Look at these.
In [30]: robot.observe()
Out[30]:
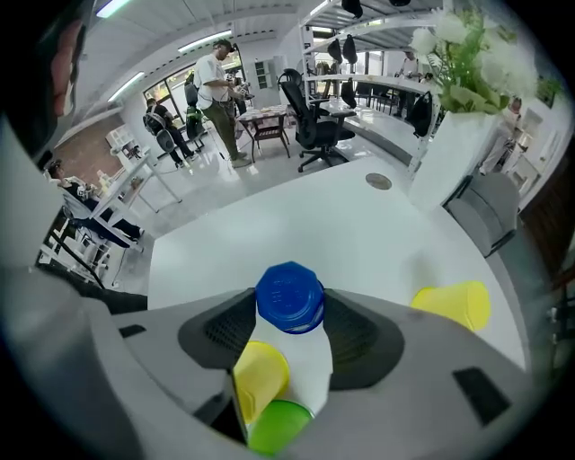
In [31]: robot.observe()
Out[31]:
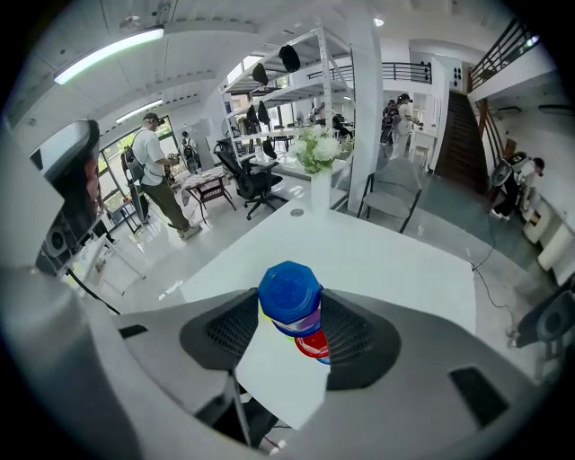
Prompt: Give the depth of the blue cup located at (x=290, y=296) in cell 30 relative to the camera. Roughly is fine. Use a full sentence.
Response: The distance between the lens and the blue cup located at (x=290, y=296) in cell 30 is 8 cm.

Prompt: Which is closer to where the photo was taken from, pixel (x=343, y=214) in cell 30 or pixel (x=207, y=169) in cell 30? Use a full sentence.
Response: Between pixel (x=343, y=214) in cell 30 and pixel (x=207, y=169) in cell 30, the one that comes first in depth is pixel (x=343, y=214) in cell 30.

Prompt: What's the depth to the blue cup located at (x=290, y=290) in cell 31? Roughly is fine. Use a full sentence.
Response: As far as I can tell, the blue cup located at (x=290, y=290) in cell 31 is 11 cm from the camera.

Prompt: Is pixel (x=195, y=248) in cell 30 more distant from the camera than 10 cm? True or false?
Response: True

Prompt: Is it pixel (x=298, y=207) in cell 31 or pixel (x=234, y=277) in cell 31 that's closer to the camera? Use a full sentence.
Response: Checking pixel (x=298, y=207) in cell 31 against pixel (x=234, y=277) in cell 31, the one with less depth is pixel (x=234, y=277) in cell 31.

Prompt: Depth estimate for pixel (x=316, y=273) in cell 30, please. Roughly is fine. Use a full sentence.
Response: Pixel (x=316, y=273) in cell 30 lies at roughly 16 cm from the camera.

